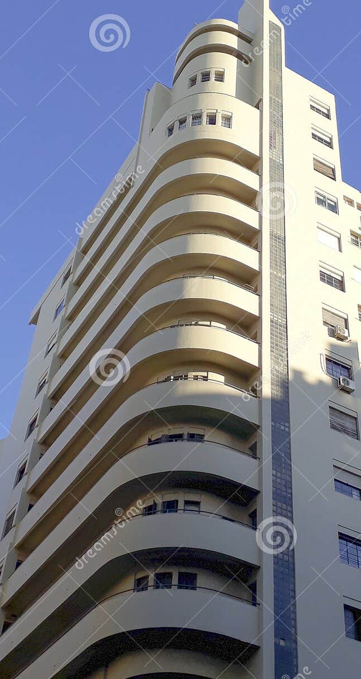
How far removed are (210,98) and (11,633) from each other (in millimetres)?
22531

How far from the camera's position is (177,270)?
3273cm

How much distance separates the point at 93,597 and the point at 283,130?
2102 centimetres

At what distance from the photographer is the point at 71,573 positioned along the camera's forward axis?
29.1 m

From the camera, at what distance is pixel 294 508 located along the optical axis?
2713 cm

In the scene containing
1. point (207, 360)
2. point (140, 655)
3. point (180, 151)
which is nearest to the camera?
point (140, 655)

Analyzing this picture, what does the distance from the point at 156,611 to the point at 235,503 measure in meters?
4.72

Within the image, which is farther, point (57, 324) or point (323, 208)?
point (57, 324)

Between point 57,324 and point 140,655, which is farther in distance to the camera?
point 57,324

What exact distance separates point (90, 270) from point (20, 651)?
19.6 metres

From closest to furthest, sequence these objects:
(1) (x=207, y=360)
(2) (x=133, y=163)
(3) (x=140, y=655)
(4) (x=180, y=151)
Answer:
(3) (x=140, y=655)
(1) (x=207, y=360)
(4) (x=180, y=151)
(2) (x=133, y=163)

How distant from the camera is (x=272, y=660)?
23.8m

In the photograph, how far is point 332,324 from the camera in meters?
33.7

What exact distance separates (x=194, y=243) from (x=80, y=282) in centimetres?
1630

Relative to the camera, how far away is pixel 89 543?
31.6 m

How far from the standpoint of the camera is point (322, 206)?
3753 cm

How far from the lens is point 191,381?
92.5 ft

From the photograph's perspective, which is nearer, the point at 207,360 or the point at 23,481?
the point at 207,360

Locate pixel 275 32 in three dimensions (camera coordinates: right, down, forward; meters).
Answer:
(4.59, -14.86, 41.87)

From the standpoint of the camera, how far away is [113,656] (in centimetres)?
2569

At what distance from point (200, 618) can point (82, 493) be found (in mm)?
11514

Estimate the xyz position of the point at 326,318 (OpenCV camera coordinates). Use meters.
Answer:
(5.59, -0.80, 33.70)

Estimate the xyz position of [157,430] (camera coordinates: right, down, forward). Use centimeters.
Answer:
(-76, 300, 2925)
